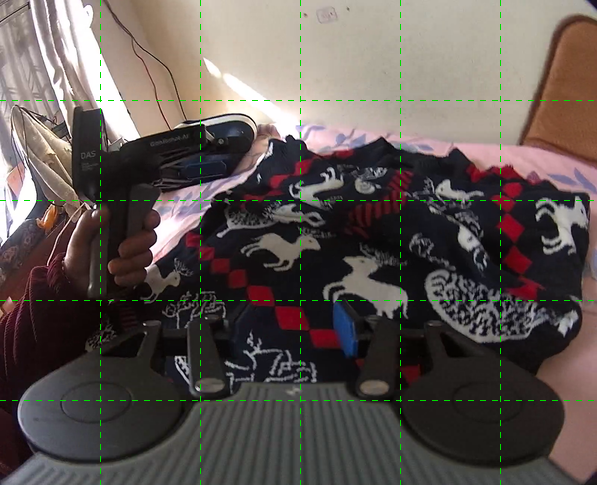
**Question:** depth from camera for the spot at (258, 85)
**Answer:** I'd estimate 20.3 inches.

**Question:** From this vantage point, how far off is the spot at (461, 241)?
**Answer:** 7.1 inches, roughly.

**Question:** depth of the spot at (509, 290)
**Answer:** Close to 5.7 inches.

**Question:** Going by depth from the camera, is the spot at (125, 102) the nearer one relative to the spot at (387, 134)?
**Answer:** no

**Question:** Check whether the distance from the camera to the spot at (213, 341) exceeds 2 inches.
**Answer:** yes

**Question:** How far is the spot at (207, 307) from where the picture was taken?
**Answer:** The camera is 9.0 inches from the spot at (207, 307).

